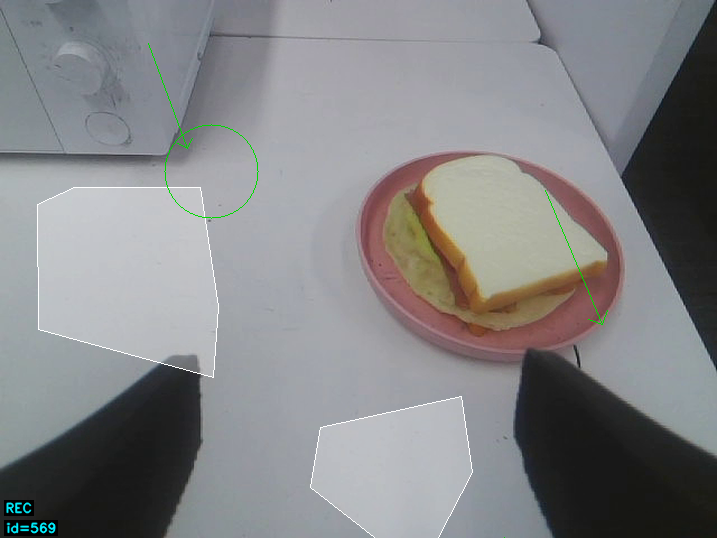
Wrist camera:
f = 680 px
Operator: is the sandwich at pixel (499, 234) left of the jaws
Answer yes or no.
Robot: No
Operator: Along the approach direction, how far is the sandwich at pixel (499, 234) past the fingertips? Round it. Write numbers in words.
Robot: Twenty-eight centimetres
